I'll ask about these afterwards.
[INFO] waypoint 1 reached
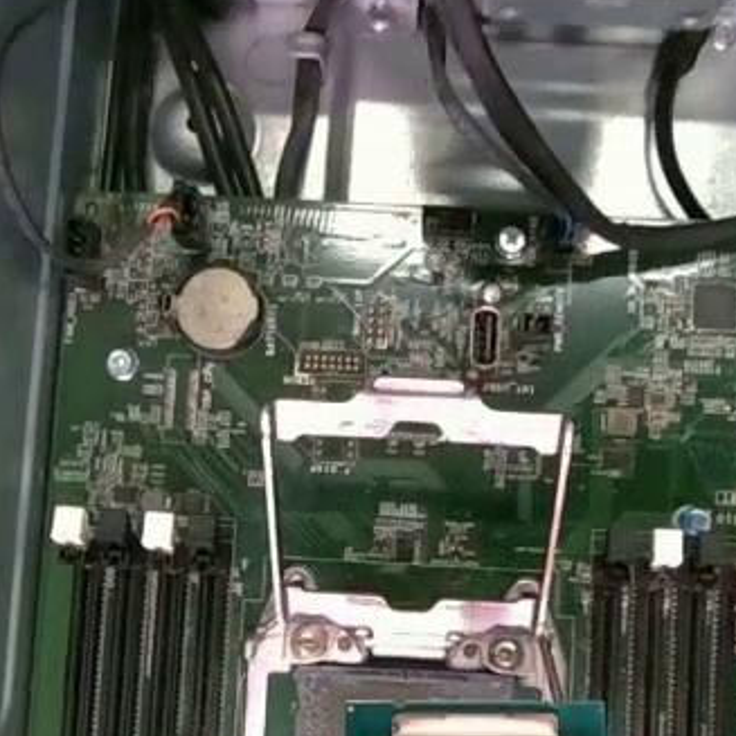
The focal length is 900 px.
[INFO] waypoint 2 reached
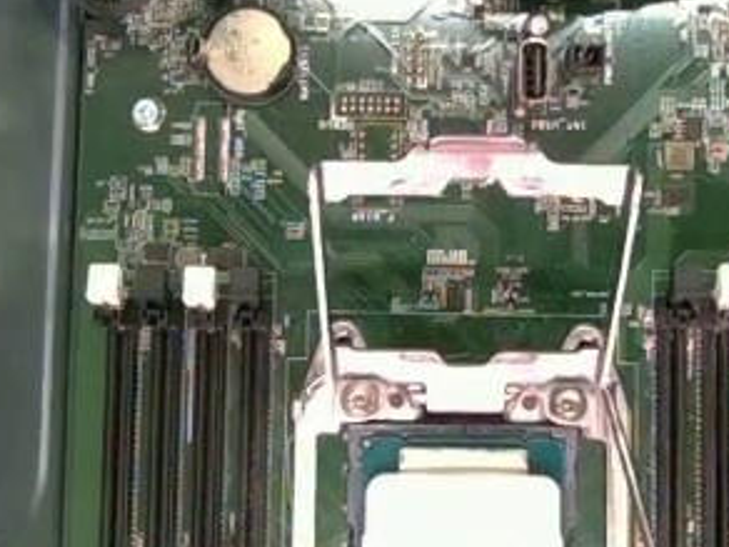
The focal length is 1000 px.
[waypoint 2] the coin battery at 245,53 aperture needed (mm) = 22
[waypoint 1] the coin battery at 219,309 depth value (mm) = 216
